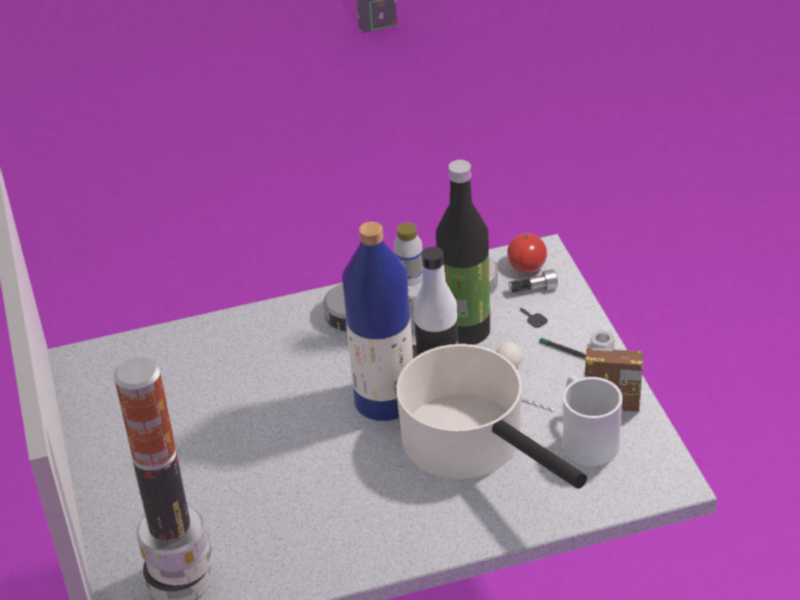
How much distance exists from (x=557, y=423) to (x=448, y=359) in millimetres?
177

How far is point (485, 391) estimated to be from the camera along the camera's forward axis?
2.301 metres

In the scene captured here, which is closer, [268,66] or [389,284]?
[389,284]

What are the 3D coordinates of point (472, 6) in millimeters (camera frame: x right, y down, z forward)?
(203, -820, 4519)

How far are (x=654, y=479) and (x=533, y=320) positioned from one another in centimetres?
35.9

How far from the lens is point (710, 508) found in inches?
84.86

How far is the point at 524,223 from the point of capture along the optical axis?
12.331 feet

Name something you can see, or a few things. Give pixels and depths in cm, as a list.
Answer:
- bolt (535, 282): 247.0 cm
- mug (591, 420): 214.7 cm

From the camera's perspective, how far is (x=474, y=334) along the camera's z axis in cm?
238.8

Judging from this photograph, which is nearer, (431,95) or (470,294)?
(470,294)

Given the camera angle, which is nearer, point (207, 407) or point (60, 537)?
point (60, 537)

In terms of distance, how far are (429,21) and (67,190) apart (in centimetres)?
114.8

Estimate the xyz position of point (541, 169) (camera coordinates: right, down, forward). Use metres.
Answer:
(0.343, -0.316, 3.916)

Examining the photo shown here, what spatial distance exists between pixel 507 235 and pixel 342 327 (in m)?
1.354

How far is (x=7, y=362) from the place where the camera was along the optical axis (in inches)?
137.16

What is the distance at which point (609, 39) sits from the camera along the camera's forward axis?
434.9cm

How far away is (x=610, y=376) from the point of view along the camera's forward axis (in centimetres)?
224.1

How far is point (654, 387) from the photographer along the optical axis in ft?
10.893
